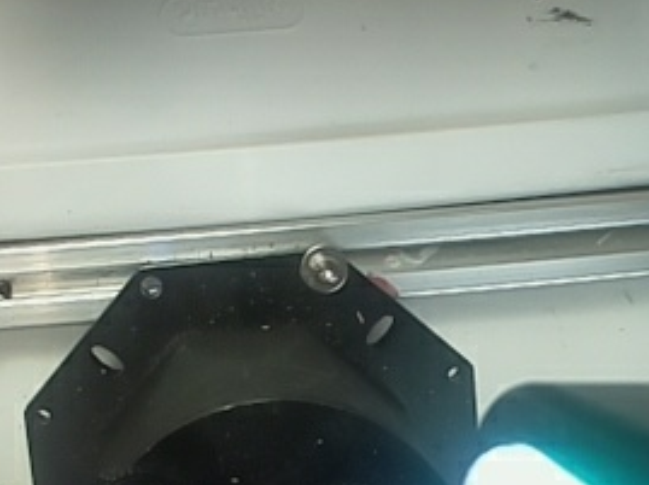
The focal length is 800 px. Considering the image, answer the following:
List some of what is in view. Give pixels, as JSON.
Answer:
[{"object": "metal rail", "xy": [430, 266]}]

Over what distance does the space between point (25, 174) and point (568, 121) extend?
0.176 meters

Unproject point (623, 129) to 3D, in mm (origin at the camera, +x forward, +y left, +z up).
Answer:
(276, -97, 37)

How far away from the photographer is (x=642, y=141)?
0.277m

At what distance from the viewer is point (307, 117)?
0.260 metres

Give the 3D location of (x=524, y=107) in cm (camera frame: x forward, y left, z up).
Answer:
(27.3, -6.5, 4.4)

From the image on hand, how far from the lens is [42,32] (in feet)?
0.792

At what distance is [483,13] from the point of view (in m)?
0.268

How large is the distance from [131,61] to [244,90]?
0.038 meters

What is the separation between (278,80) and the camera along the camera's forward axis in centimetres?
25.7

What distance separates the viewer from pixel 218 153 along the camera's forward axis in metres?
0.252

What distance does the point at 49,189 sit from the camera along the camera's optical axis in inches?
9.59

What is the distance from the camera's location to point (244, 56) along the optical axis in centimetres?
25.4
